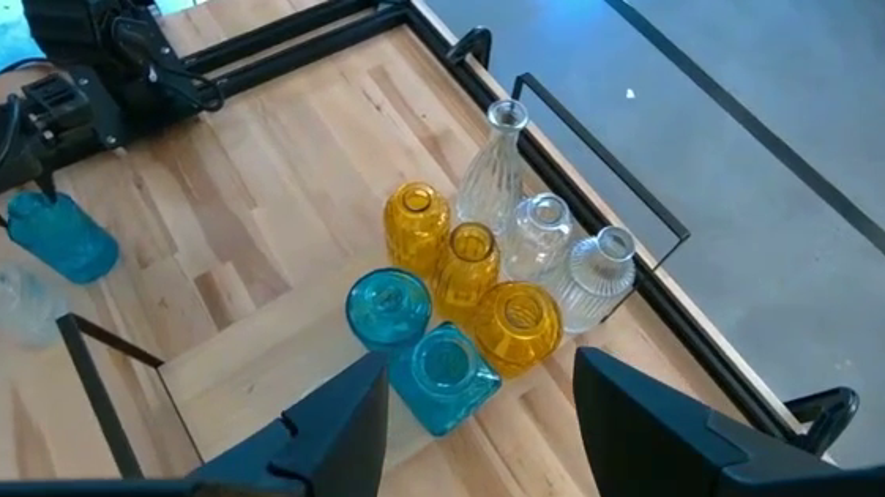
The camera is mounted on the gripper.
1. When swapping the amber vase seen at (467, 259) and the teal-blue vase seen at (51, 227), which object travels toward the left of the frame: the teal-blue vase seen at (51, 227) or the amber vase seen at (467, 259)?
the amber vase
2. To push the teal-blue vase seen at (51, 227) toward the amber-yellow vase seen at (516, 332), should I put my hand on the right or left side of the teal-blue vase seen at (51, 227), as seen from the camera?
left
